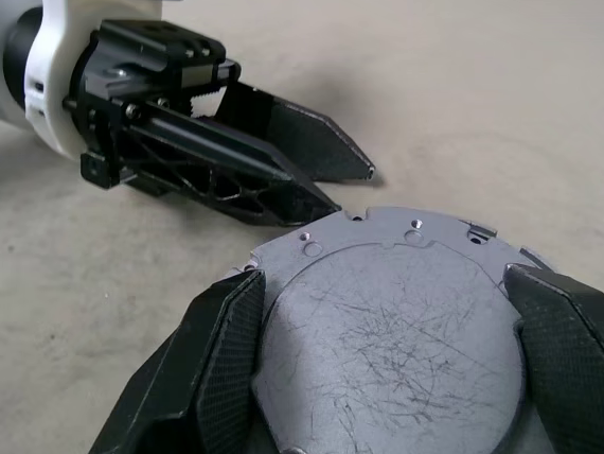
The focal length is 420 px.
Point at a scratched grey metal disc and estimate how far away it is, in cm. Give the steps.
Location: (389, 382)
Edge pixels: (262, 349), (521, 351)
Size in pixels = sqrt((521 - 262)^2 + (351 - 349)^2) = 259 px
Physical size ≈ 5.4 cm
Depth = focal length * physical size / size in pixels = 420 * 5.4 / 259 = 8.8 cm
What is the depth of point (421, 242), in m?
0.11
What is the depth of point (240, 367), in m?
0.08
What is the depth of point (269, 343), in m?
0.09
